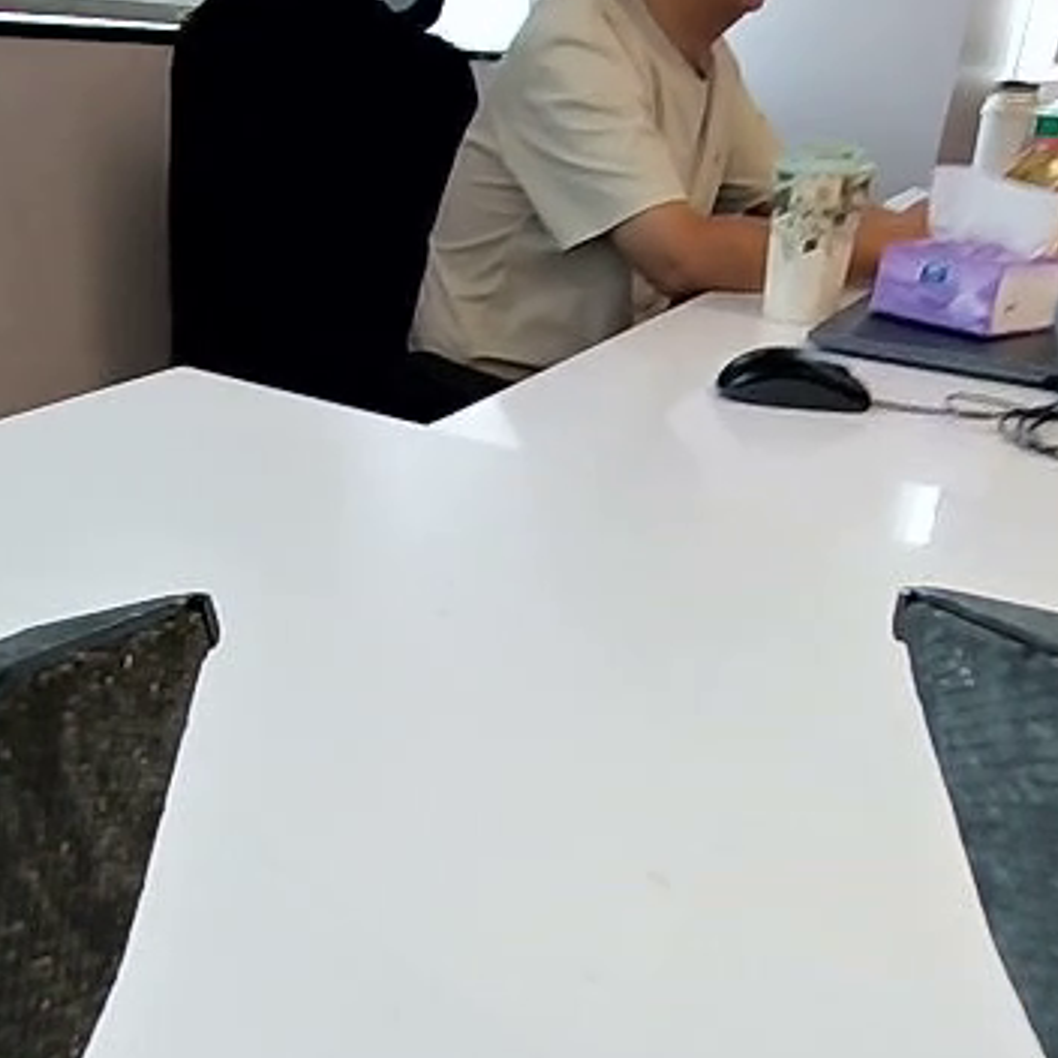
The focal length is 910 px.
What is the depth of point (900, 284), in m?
0.780
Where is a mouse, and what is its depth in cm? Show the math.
Pixel: (773, 377)
Edges: (719, 380), (858, 380)
Size in the image = 858 - 719 = 139 px
Physical size ≈ 9.1 cm
Depth = focal length · physical size / size in the image = 910 · 9.1 / 139 = 59.6 cm
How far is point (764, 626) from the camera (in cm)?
38.4
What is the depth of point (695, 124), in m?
1.039
